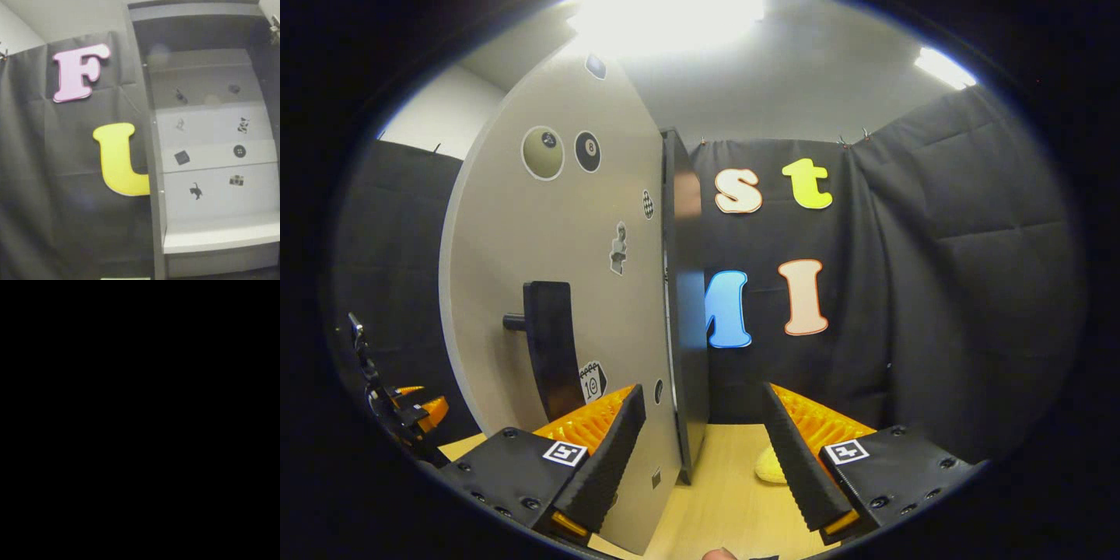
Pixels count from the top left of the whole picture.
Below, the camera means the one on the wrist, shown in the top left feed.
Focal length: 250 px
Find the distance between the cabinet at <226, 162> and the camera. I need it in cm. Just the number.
75.6

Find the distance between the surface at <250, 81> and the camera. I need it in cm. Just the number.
80.9

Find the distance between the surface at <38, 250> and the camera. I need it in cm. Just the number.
91.5

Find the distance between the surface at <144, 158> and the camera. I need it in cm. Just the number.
98.0

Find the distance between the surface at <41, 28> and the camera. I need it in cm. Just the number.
228.9

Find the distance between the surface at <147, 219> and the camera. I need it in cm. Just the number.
90.9

